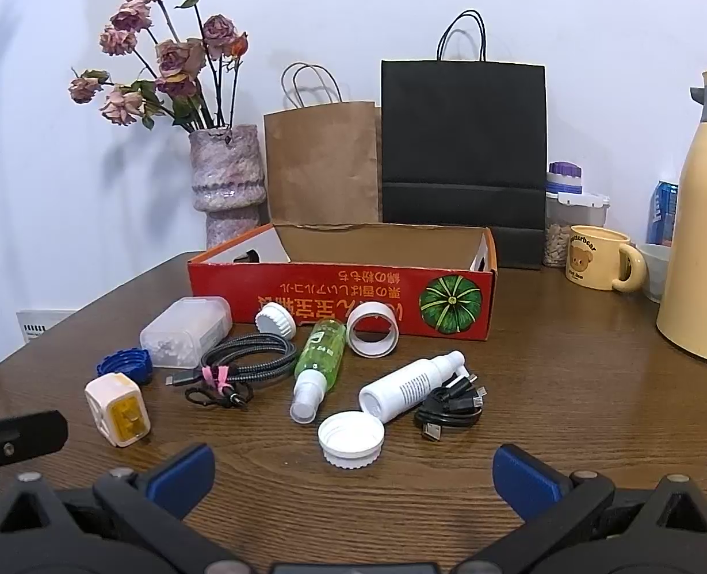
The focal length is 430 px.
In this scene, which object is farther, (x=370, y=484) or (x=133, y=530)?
(x=370, y=484)

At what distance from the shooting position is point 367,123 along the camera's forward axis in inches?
26.78

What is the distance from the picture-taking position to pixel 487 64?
1.837 ft

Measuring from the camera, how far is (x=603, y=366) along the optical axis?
1.117 ft

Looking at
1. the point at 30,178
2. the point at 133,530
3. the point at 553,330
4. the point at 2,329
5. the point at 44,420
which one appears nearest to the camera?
the point at 133,530

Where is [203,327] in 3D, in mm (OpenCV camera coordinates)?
(-139, 35, 378)

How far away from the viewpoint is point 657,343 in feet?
1.23

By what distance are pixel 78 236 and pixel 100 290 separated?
0.16 metres

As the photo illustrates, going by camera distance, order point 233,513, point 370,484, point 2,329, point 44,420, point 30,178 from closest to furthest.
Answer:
point 44,420, point 233,513, point 370,484, point 30,178, point 2,329

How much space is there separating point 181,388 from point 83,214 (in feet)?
2.73

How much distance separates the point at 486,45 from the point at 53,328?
82.1 centimetres

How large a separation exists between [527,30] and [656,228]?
422mm

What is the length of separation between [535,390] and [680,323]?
215mm

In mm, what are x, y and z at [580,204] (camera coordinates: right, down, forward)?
(346, -138, 586)

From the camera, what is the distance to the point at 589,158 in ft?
2.18

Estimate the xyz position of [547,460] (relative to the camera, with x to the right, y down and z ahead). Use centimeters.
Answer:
(12.4, 10.7, 23.4)

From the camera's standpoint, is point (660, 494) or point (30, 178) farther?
point (30, 178)

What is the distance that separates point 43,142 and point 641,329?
51.70 inches

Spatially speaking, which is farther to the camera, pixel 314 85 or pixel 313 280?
pixel 314 85

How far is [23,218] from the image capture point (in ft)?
3.14

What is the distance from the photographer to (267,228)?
0.64 metres

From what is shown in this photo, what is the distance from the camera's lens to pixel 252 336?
39.7 cm

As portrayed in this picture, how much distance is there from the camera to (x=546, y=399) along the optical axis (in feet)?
0.98
